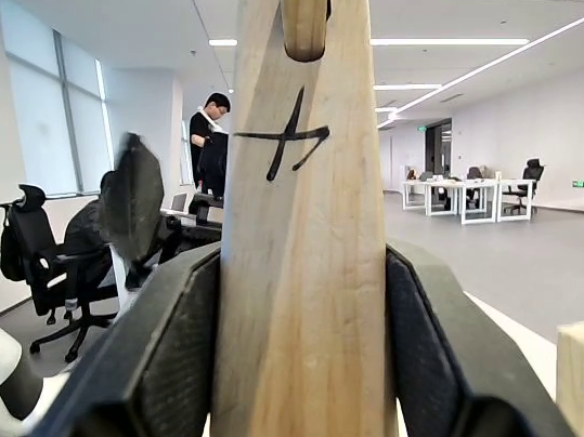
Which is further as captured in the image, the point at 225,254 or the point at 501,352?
the point at 225,254

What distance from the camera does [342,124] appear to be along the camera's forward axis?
8.8cm

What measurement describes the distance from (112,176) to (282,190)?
85mm

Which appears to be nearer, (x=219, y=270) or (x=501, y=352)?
(x=501, y=352)

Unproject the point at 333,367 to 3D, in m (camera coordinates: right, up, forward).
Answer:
(0.010, -0.035, 0.075)

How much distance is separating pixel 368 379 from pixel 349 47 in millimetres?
86

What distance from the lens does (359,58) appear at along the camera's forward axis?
0.091 metres

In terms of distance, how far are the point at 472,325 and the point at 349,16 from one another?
0.085 m

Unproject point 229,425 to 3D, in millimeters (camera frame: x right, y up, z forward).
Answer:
(-15, -48, 75)

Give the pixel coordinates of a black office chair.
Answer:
(41, 246)

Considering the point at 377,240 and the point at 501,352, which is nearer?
the point at 501,352

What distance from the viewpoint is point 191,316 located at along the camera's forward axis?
0.069 meters

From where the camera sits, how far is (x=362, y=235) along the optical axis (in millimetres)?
82

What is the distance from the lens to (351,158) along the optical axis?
8.6 cm

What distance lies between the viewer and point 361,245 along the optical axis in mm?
81

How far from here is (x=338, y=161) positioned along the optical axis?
86 mm

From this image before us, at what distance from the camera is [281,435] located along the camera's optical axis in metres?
0.073

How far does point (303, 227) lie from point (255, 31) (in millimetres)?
59
